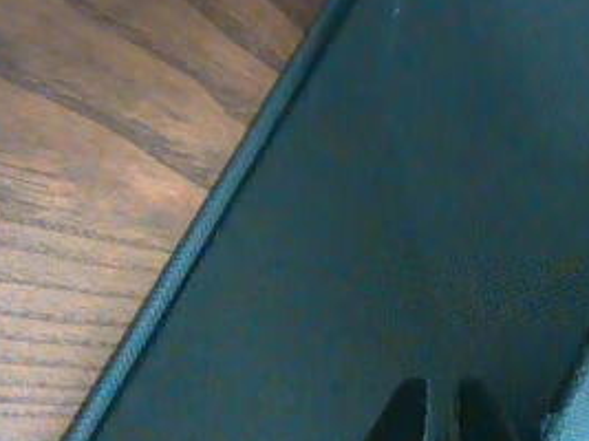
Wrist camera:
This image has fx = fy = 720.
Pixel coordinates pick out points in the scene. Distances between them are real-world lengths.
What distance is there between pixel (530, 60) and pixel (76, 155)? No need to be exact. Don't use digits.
Eighty millimetres
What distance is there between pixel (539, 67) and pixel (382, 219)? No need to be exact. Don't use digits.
Thirty-nine millimetres
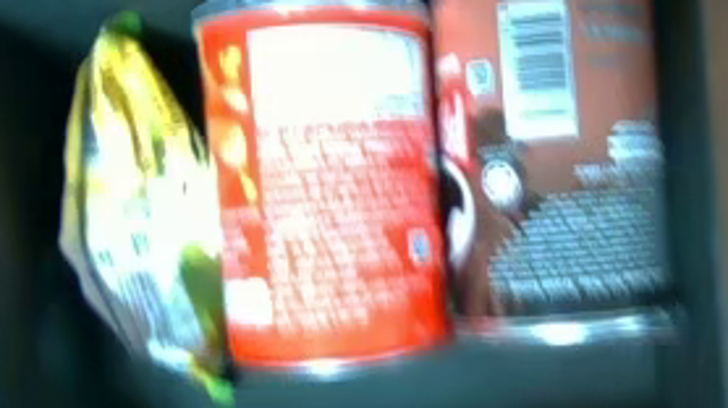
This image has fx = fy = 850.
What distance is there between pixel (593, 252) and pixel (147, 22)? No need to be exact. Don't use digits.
One hundred forty-two millimetres
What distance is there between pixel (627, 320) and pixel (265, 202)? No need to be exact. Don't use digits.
One hundred four millimetres
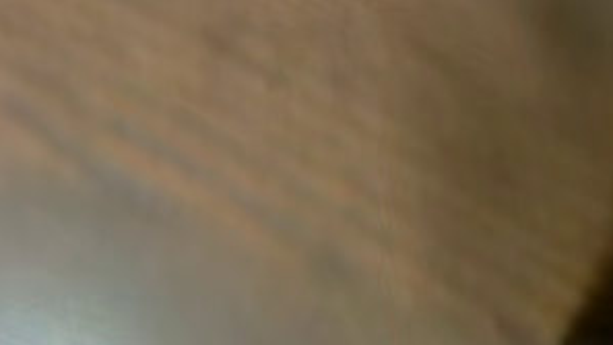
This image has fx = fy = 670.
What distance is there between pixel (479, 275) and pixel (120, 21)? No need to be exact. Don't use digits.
One hundred seventy-three millimetres
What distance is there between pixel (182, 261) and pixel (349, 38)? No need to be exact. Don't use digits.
One hundred eleven millimetres
